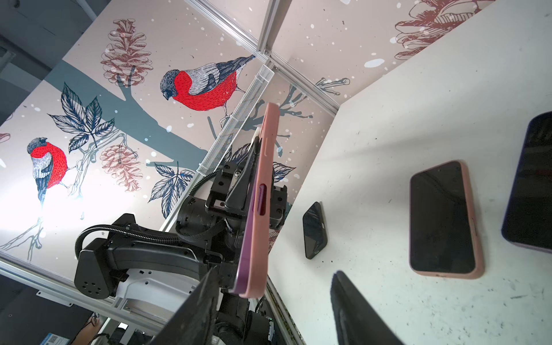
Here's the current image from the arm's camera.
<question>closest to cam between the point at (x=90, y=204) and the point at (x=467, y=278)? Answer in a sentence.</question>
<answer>Of the point at (x=90, y=204) and the point at (x=467, y=278), the lower depth value goes to the point at (x=467, y=278).</answer>
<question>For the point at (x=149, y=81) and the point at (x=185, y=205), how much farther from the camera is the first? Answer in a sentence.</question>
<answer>Relative to the camera, the point at (x=149, y=81) is deeper than the point at (x=185, y=205) by 424 millimeters.</answer>
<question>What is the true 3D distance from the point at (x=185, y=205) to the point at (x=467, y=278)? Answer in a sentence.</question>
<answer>As the crow flies, the point at (x=185, y=205) to the point at (x=467, y=278) is 363 millimeters.</answer>
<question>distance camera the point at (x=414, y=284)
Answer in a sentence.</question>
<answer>Looking through the camera, the point at (x=414, y=284) is about 251 millimeters away.</answer>
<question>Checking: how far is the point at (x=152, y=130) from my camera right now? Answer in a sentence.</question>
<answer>From the look of it, the point at (x=152, y=130) is 716 millimeters from the camera.</answer>
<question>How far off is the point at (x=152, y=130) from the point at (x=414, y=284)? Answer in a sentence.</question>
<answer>The 3D distance between the point at (x=414, y=284) and the point at (x=152, y=130) comes to 832 millimeters.</answer>
